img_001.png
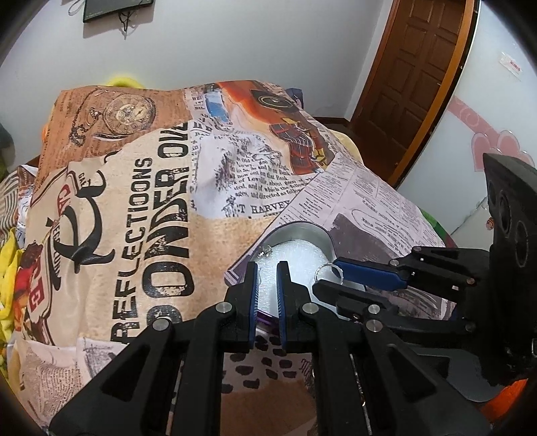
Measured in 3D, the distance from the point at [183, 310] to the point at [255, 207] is 13.7 centimetres.
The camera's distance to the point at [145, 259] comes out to 13.5 centimetres.
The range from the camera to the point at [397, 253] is 21.2 centimetres.
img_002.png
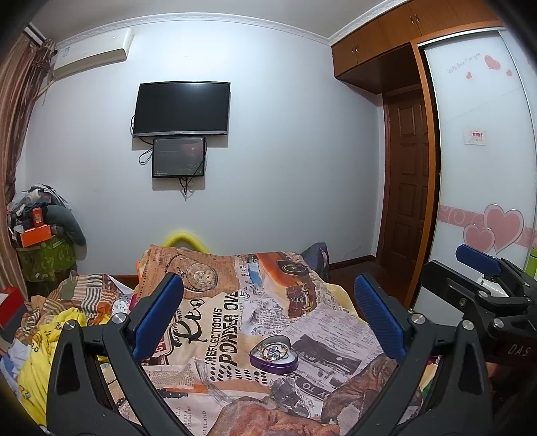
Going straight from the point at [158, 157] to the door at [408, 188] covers 225.8 centimetres.
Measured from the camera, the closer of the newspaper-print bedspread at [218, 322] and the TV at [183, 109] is the newspaper-print bedspread.
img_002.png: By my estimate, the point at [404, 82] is 139.5 centimetres from the camera.
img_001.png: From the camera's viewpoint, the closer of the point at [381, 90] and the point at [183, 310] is the point at [183, 310].
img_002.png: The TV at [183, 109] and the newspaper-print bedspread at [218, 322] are 141.2 centimetres apart.
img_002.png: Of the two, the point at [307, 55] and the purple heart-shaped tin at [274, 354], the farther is the point at [307, 55].
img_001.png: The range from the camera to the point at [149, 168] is 21.1 centimetres.
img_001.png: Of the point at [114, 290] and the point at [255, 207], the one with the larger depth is the point at [255, 207].
